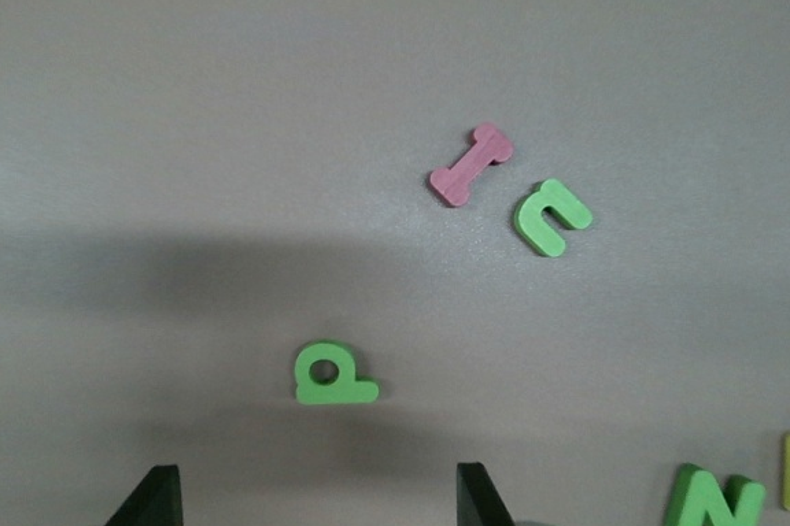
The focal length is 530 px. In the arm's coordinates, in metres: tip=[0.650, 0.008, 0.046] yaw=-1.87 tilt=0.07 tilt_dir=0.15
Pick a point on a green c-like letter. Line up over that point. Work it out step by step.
Green c-like letter: pixel (534, 217)
Going straight down, the gripper lands at: (329, 425)
Offset right in the image ≈ 0.079 m
Offset up in the image ≈ 0.082 m
Image right, in the arm's axes = (cos(yaw), sin(yaw)) = (cos(-1.87), sin(-1.87)) = (-0.295, -0.956)
Image up, in the arm's axes = (-sin(yaw), cos(yaw)) = (0.956, -0.295)
Move = offset right × image right + offset up × image up = 0.079 × (-0.295, -0.956) + 0.082 × (0.956, -0.295) = (0.055, -0.100) m
New position = tip + move = (0.650, 0.008) + (0.055, -0.100) = (0.705, -0.092) m
Length of the move = √(0.055² + (-0.100)²) = 0.114 m
Lined up before the move (within 0.02 m)? 0.114 ≥ 0.02, so no
